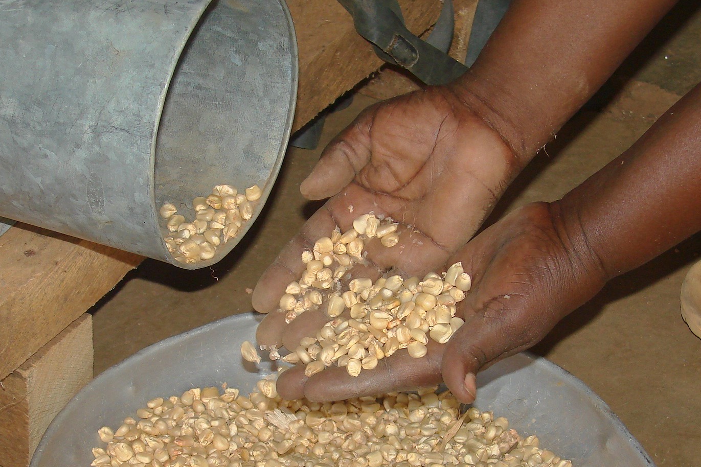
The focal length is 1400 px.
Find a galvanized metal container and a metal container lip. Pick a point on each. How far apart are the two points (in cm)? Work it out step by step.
Galvanized metal container: pixel (219, 360), depth: about 87.9 cm
Metal container lip: pixel (284, 138), depth: about 83.2 cm
Difference across the image: about 14.2 cm
Depth difference = 87.9 - 83.2 = 4.7 cm
Straight-line distance = sqrt(difference across the image^2 + depth difference^2) = sqrt(14.2^2 + 4.7^2) = 15.0 cm
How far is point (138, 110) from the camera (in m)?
0.70
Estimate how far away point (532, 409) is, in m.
0.86
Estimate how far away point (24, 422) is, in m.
0.86
